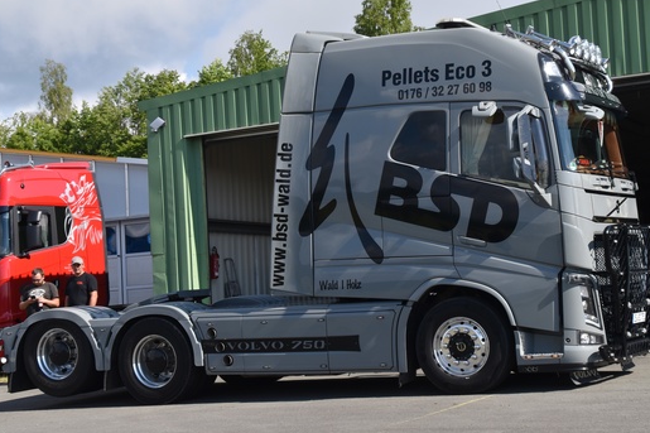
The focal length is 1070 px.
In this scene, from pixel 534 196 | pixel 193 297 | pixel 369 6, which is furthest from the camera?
pixel 369 6

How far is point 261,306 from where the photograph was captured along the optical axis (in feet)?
38.1

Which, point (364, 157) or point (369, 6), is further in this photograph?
point (369, 6)

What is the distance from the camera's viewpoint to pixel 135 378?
39.2 feet

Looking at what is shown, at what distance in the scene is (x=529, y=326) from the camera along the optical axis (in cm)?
1034

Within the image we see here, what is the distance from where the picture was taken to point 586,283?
10244 mm

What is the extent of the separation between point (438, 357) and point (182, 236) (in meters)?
9.16

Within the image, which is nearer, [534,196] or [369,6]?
[534,196]

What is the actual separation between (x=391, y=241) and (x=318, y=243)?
2.70 ft

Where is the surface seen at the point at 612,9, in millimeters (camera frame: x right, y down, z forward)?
(3970, -2855, 14710)

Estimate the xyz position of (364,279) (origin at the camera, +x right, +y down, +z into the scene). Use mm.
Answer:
(401, 646, 10999)

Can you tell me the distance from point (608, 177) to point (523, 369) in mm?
2187

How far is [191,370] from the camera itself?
1171cm

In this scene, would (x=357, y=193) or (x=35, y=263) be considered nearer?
(x=357, y=193)

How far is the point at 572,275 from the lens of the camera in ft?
33.5

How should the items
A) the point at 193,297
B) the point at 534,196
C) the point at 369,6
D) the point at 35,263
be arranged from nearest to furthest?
the point at 534,196, the point at 193,297, the point at 35,263, the point at 369,6

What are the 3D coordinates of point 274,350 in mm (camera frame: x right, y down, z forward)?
(-533, 1414, 11375)

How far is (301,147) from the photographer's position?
1146 centimetres

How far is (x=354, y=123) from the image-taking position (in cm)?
1123

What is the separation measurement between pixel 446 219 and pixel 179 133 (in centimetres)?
949

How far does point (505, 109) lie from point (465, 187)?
866 millimetres

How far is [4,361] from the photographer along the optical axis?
12.7 m

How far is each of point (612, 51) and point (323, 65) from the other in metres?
5.15
